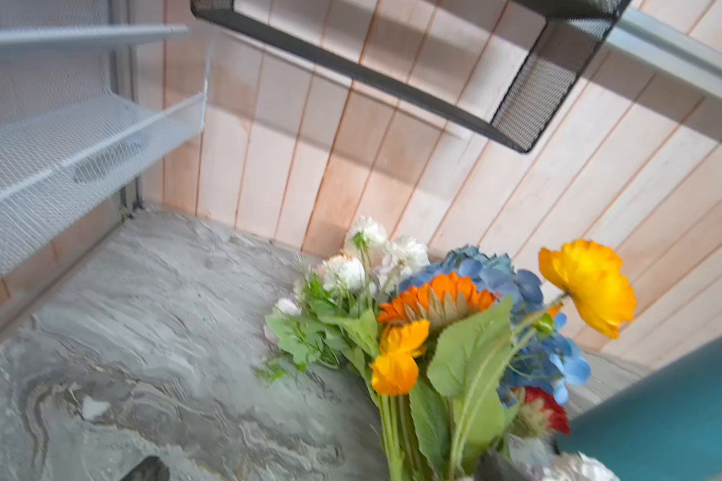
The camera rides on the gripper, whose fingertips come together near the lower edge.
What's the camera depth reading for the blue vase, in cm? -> 28.6 centimetres
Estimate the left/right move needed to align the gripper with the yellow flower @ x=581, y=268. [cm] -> right by 18.7 centimetres
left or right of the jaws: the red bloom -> right
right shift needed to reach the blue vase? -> yes
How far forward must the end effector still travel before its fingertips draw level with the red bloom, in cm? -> 18.7 centimetres
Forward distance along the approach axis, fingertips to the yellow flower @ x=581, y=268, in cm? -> 14.2 centimetres
